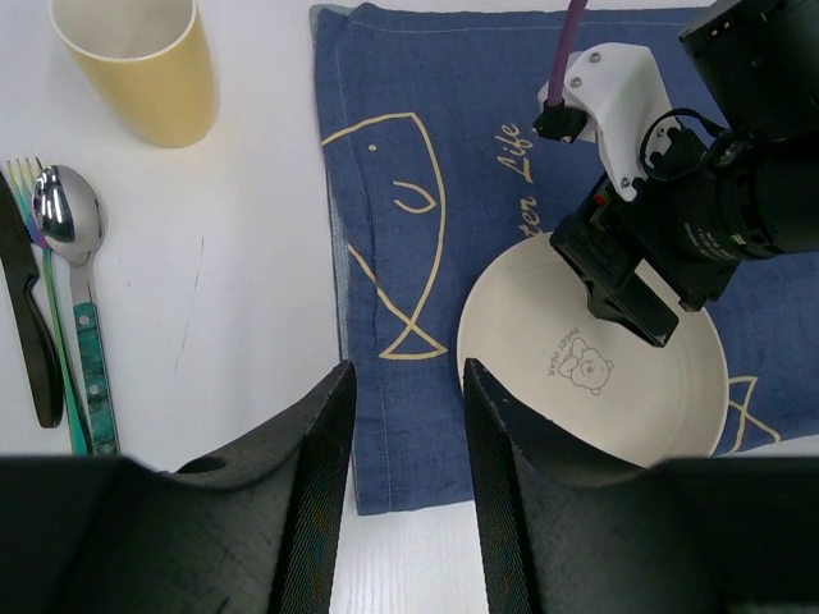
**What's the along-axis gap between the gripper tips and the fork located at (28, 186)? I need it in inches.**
8.2 in

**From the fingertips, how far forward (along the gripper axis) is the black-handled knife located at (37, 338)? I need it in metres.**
0.106 m

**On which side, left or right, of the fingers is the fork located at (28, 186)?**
Left

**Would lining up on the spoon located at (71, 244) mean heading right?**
No

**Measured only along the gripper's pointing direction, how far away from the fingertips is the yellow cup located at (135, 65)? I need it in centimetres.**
20.8 cm

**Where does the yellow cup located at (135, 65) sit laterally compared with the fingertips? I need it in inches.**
6.2 in left

